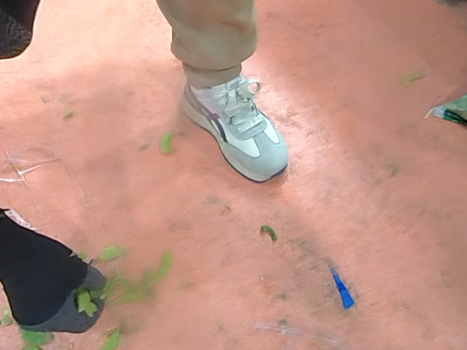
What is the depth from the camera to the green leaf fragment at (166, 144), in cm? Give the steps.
Opposite edges: (166, 132), (164, 154)
Physical span across the view: about 3.8 cm
Span in the image = sqrt((166 - 164)^2 + (154 - 132)^2) = 22 px
Focal length: about 320 px
Distance = focal length * physical span / span in the image = 320 * 3.8 / 22 = 55.3 cm
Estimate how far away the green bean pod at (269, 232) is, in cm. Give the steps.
Opposite edges: (261, 225), (277, 238)
Physical span across the view: about 3.0 cm
Span in the image = sqrt((277 - 261)^2 + (238 - 225)^2) = 21 px
Distance = focal length * physical span / span in the image = 320 * 3.0 / 21 = 45.7 cm
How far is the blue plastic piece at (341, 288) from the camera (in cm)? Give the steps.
Opposite edges: (334, 269), (348, 308)
Physical span across the view: about 5.6 cm
Span in the image = sqrt((348 - 334)^2 + (308 - 269)^2) = 41 px
Distance = focal length * physical span / span in the image = 320 * 5.6 / 41 = 43.7 cm
